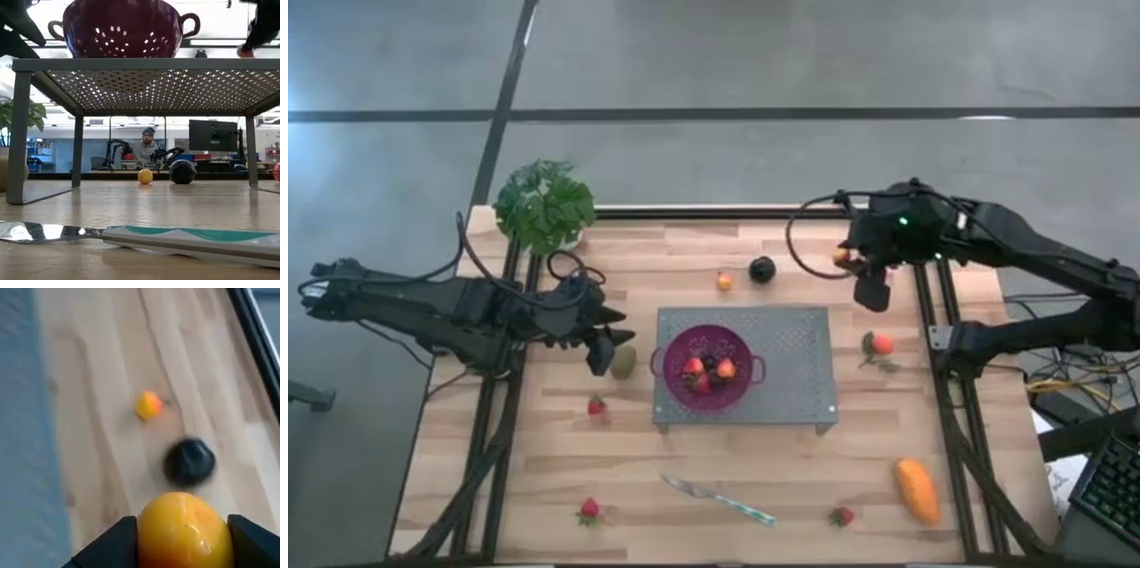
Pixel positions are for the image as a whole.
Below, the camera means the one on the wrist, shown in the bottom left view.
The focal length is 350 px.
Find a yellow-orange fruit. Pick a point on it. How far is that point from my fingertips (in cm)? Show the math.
Where the fingertips would meet: pixel (190, 534), depth ≈ 10.9 cm
Yellow-orange fruit: pixel (184, 548), depth ≈ 9.0 cm
Forward = object depth − fingertip depth = 9.0 − 10.9 = -1.9 cm
Right of the fingertips ≈ -0.3 cm
Down from the fingertips ≈ 0.0 cm
Straight-line distance = √(forward² + right² + down²) = √((-1.9)² + (-0.3)² + 0.0²) = 1.9 cm
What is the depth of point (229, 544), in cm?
9.6
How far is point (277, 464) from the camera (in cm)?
43.3
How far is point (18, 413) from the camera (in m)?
0.250
